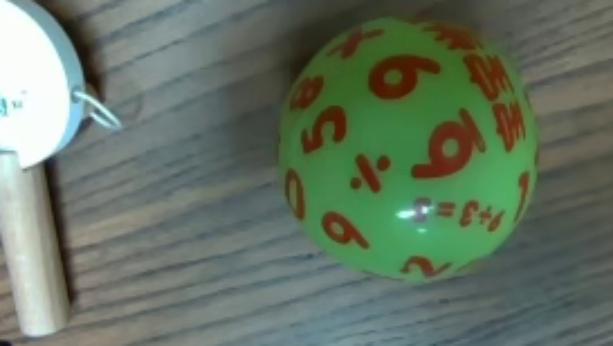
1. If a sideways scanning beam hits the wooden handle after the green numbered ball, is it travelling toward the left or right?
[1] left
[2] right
1
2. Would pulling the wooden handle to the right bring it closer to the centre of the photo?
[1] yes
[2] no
1
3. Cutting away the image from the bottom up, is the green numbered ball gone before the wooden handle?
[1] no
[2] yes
1
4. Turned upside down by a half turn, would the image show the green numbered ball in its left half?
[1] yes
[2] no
1
